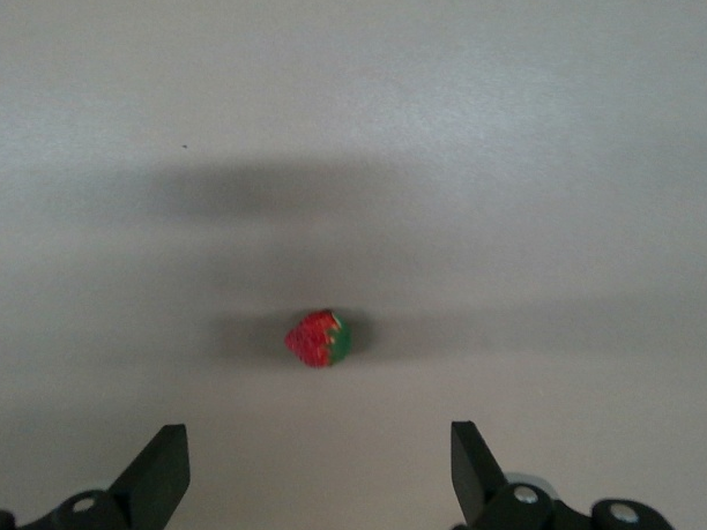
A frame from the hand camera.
How much distance separates the camera from the point at (x=523, y=461)?
28.3cm

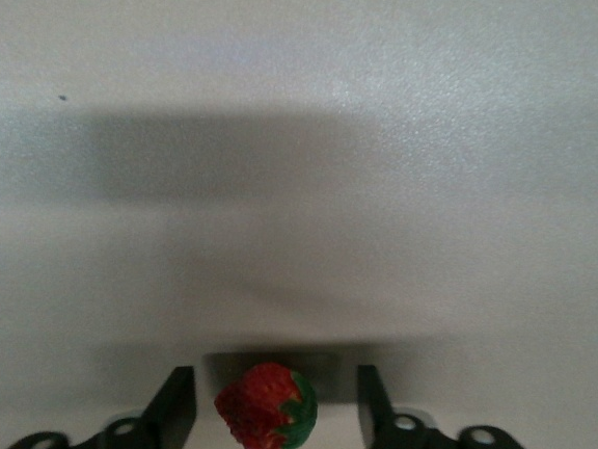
How much distance separates the camera from the point at (x=125, y=271)?
15.2cm

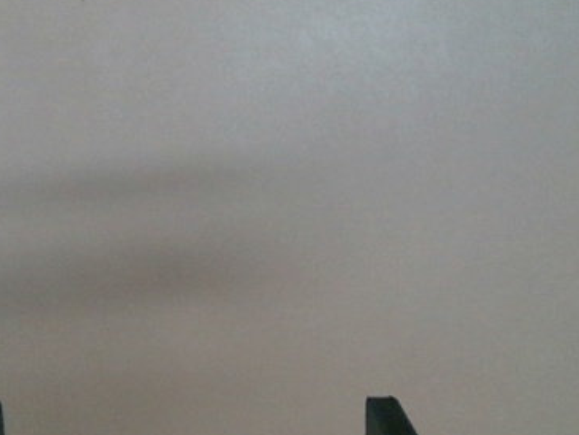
How much distance separates the camera from the point at (x=43, y=350)?
62.9cm

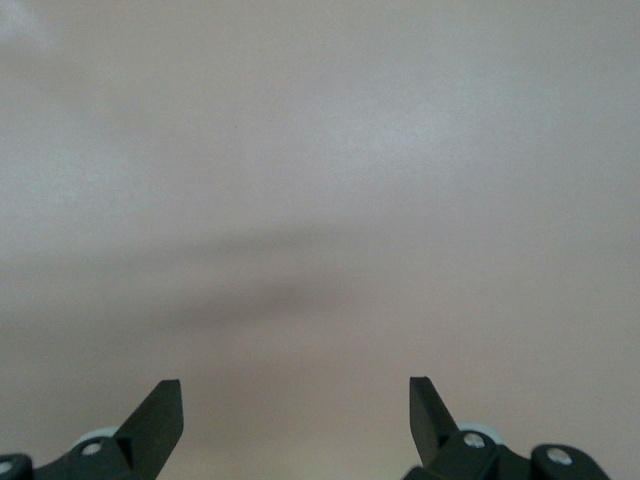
How much distance separates the camera from the point at (x=16, y=140)?
59.9cm

